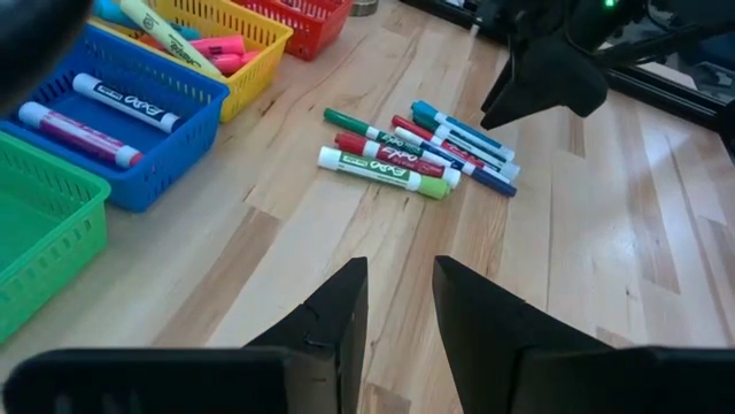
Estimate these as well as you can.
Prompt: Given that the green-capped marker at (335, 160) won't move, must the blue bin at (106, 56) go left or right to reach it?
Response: right

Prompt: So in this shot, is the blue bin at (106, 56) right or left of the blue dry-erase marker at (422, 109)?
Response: left

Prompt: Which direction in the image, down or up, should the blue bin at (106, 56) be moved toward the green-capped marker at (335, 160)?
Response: down

